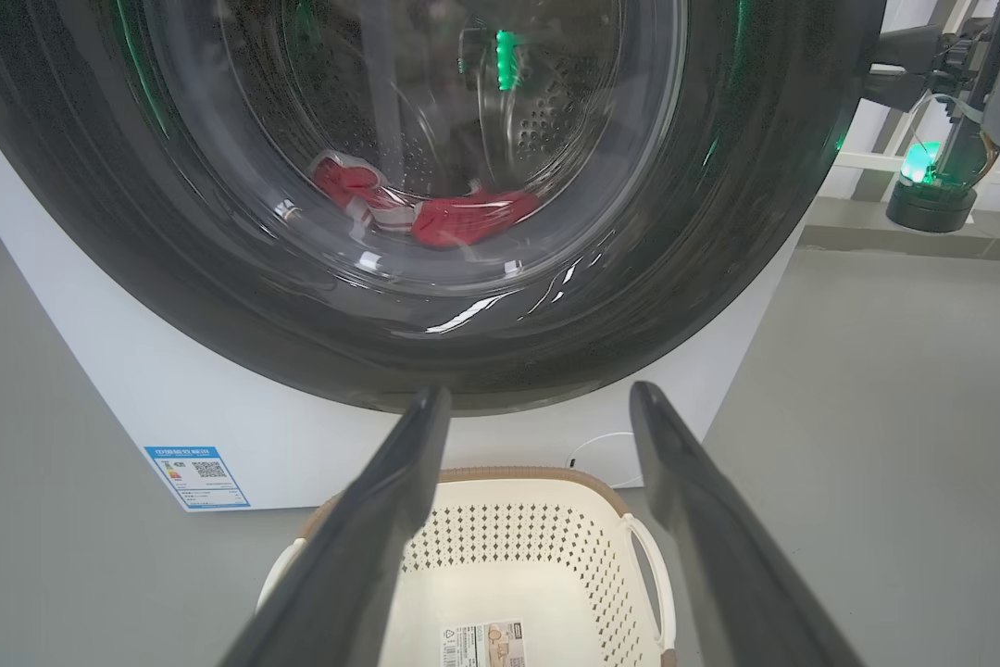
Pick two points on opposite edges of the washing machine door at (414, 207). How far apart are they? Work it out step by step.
Real size ≈ 45.1 cm
Endpoints: (44, 207), (807, 207)
Size in the image = 807 - 44 = 763 px
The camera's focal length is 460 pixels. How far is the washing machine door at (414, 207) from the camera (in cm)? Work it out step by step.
Depth = focal length × real size / size in the image = 460 × 45.1 / 763 = 27.2 cm
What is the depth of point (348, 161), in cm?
36.9
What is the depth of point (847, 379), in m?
0.770
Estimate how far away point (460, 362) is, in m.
0.351
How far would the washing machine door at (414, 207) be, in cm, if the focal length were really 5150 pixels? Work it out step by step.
Depth = focal length × real size / size in the image = 5150 × 45.1 / 763 = 304.4 cm
